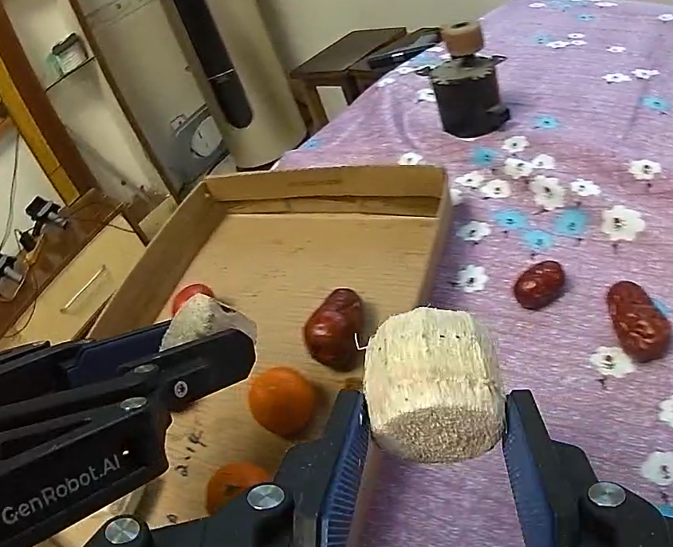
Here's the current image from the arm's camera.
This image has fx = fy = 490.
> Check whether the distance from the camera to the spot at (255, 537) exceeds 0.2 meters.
Nope.
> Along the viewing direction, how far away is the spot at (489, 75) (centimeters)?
35.7 centimeters.
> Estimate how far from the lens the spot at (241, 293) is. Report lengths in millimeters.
329 millimeters.
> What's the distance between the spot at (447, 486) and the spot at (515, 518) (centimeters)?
3.4 centimeters.
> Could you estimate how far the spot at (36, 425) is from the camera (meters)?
0.095 meters.
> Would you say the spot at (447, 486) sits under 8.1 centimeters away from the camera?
Nope.
